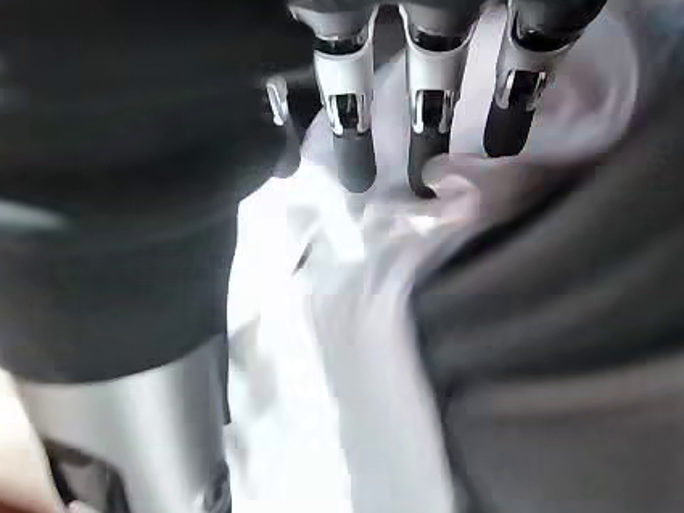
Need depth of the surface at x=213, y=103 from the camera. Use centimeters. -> 5.5 cm, roughly.
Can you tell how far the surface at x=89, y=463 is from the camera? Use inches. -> Somewhere near 2.7 in.
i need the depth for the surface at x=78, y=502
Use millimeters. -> Around 74 mm.
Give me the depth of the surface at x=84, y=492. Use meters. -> That's 0.072 m.
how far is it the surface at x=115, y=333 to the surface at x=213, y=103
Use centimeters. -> 2.9 cm
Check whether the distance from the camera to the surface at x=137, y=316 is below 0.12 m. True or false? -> True
